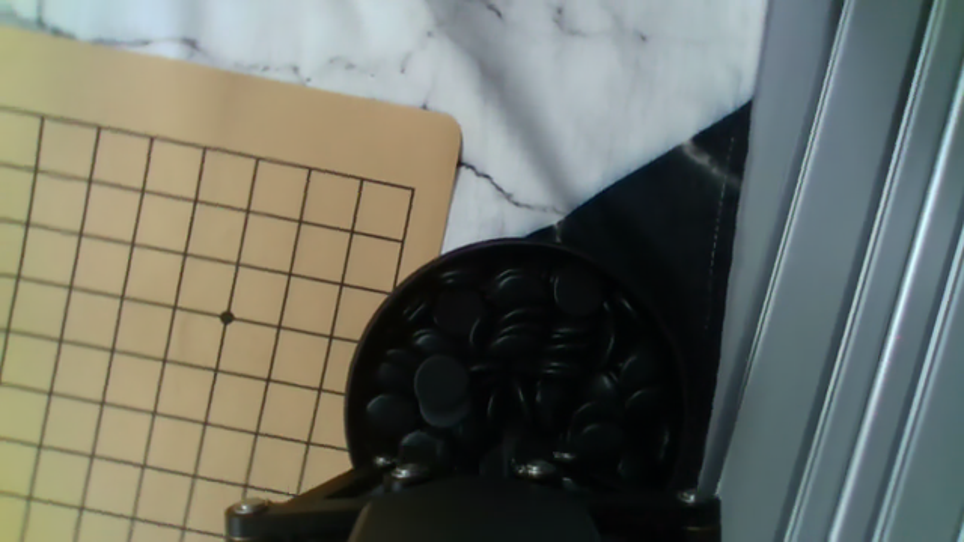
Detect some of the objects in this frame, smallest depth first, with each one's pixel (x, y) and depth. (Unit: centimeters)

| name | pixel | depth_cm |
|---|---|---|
| black go stone | [390, 377] | 25.6 |
| black go stone | [417, 310] | 25.7 |
| black go stone | [392, 416] | 25.8 |
| black go stone | [464, 276] | 25.9 |
| black go stone | [430, 341] | 25.9 |
| black go stone | [457, 312] | 26.0 |
| black go stone | [440, 381] | 26.0 |
| black go stone | [514, 288] | 26.1 |
| black go stone | [640, 369] | 26.1 |
| black go stone | [643, 405] | 26.2 |
| black go stone | [595, 440] | 26.2 |
| black go stone | [482, 331] | 26.2 |
| black go stone | [424, 447] | 26.2 |
| black round bowl | [484, 347] | 26.3 |
| black go stone | [518, 344] | 26.3 |
| black go stone | [586, 414] | 26.3 |
| black go stone | [601, 387] | 26.3 |
| black go stone | [577, 291] | 26.4 |
| wooden go board | [195, 261] | 29.5 |

